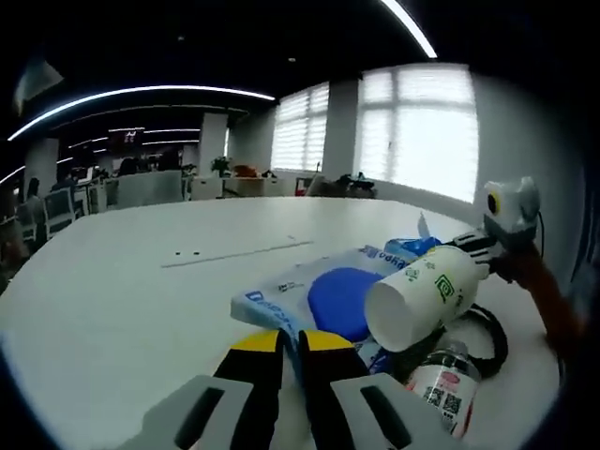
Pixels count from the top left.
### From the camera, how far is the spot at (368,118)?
2.42 metres

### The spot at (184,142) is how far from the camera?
4.64 metres

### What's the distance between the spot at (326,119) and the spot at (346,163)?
1.00 metres

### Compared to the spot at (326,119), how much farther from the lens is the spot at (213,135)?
1.69 metres

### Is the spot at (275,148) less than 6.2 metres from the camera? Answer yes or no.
yes

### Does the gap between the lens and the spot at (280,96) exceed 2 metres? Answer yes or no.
yes

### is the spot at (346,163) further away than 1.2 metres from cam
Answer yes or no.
yes

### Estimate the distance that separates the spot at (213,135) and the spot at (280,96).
2.17 metres

